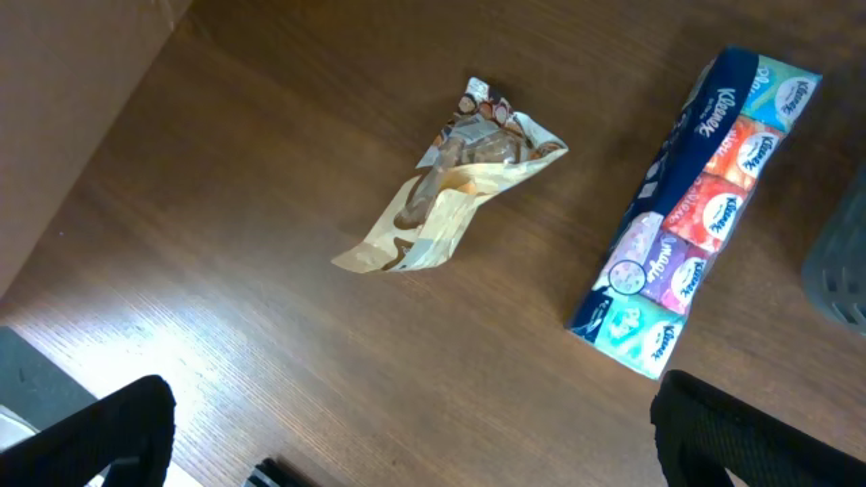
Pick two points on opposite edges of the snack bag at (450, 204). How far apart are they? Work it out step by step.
Actual size ≈ 16.6 cm
Opposite edges: (401, 269), (521, 112)
Size in pixels = sqrt((521 - 401)^2 + (269 - 112)^2) = 198 px
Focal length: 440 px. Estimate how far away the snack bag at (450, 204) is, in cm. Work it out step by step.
Depth = focal length * actual size / size in pixels = 440 * 16.6 / 198 = 36.9 cm
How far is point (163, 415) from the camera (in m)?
0.090
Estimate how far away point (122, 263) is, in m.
0.470
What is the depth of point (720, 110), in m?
0.340
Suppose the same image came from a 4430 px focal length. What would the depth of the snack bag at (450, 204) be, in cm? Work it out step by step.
Depth = focal length * actual size / size in pixels = 4430 * 16.6 / 198 = 371.4 cm
